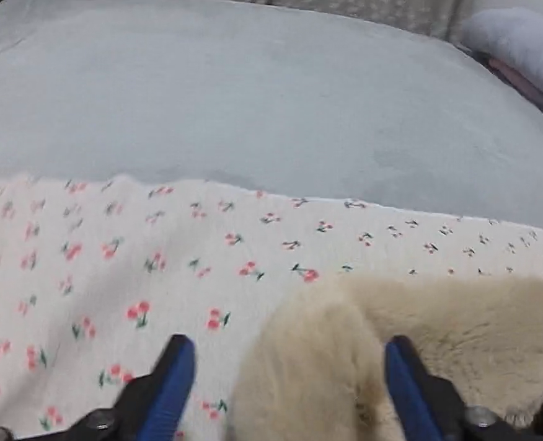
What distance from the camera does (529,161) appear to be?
1.679 ft

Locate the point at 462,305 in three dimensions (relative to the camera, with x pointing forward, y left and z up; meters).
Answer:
(0.184, -0.103, -0.045)

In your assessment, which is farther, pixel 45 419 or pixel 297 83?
pixel 297 83

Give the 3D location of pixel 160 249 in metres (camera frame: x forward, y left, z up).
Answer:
(0.244, 0.074, -0.018)

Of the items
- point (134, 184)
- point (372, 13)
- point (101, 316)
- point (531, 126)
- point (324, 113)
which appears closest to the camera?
point (101, 316)

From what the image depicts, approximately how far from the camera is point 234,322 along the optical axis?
0.212m

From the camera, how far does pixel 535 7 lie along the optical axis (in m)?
1.354

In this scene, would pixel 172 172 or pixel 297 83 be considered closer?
pixel 172 172

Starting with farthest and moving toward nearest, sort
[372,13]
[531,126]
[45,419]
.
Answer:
[372,13], [531,126], [45,419]

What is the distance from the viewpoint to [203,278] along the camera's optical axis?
233 mm

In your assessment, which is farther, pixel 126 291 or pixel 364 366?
pixel 126 291

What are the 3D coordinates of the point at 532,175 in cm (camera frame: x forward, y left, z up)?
(47.4, -39.1, 7.5)

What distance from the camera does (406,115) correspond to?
0.519m

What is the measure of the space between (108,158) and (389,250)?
26.1cm

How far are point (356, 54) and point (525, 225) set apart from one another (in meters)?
0.516

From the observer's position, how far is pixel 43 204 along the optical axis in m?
0.262

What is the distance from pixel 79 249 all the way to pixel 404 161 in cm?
34.3

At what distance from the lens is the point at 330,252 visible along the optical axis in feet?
0.893

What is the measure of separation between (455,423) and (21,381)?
0.201 meters

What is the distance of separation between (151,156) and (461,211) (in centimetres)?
31.1

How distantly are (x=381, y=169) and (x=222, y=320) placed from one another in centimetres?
25.3

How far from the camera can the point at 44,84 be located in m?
0.441

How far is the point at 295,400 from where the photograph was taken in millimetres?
128
